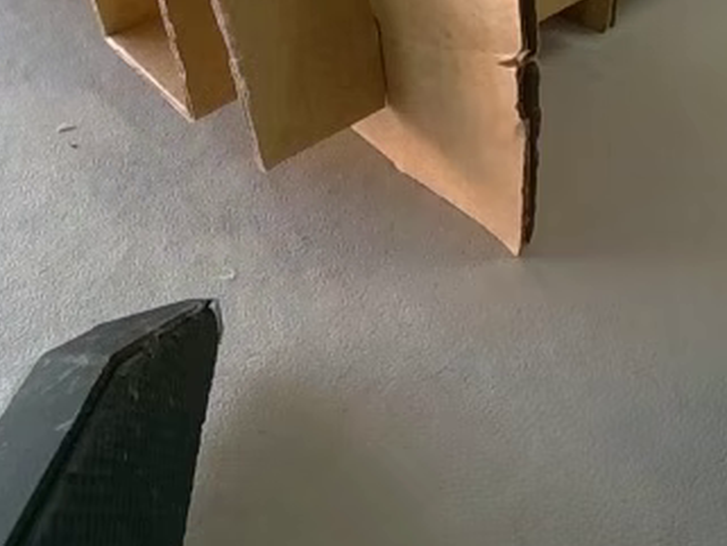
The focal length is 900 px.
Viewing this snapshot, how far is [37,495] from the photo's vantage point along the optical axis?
6.5cm

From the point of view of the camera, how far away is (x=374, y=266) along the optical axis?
119 mm

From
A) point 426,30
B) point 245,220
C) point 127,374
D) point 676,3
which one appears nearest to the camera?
point 127,374

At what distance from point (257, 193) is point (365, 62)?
2.6 centimetres

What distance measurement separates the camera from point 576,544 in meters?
0.091

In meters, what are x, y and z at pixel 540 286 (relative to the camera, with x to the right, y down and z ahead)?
(0.023, 0.002, 0.113)

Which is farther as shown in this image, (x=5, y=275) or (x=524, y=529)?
(x=5, y=275)

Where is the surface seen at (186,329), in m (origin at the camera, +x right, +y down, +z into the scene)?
(-0.018, 0.006, 0.096)

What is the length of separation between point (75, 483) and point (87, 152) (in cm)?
7.9

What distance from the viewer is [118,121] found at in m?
0.143

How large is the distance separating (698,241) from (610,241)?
0.011m

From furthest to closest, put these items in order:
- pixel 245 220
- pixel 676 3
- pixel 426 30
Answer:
1. pixel 676 3
2. pixel 245 220
3. pixel 426 30

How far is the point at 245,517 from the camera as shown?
97 millimetres

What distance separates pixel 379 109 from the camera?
0.404 feet

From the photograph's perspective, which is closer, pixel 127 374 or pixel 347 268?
pixel 127 374

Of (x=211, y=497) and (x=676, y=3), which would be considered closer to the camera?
(x=211, y=497)

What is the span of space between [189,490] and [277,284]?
0.032 metres

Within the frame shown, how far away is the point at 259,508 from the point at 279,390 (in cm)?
1.5

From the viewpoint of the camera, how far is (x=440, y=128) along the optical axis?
4.53 inches

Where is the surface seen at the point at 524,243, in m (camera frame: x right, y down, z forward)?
(0.021, -0.004, 0.116)

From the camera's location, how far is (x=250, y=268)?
0.397ft

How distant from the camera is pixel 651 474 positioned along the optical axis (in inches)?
3.73

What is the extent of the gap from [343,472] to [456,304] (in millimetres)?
26
